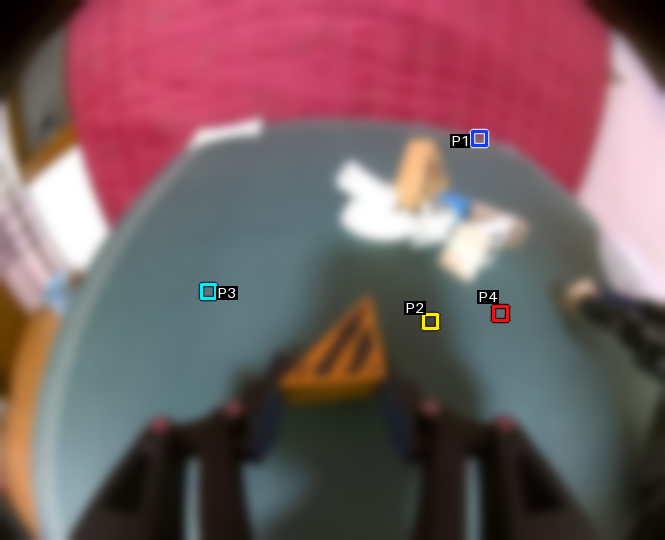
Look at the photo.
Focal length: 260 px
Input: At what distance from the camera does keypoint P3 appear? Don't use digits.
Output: sixteen centimetres
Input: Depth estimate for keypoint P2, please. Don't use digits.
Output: fifteen centimetres
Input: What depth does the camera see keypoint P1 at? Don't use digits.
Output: forty-seven centimetres
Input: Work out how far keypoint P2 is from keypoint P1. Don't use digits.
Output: fifty-nine centimetres
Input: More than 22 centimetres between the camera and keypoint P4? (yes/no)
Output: no
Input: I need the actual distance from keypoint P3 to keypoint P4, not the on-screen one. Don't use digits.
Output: twenty centimetres
